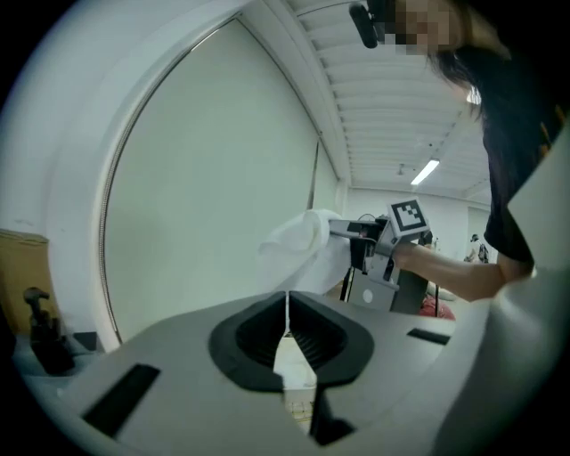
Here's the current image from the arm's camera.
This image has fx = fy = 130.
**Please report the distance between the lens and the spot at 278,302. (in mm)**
93 mm

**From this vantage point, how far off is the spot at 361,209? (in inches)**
137.4 in

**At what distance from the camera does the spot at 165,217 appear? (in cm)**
38.8 cm

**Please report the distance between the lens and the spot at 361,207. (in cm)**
349.6 cm

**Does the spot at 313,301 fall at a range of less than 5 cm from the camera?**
No

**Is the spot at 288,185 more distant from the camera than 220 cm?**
No

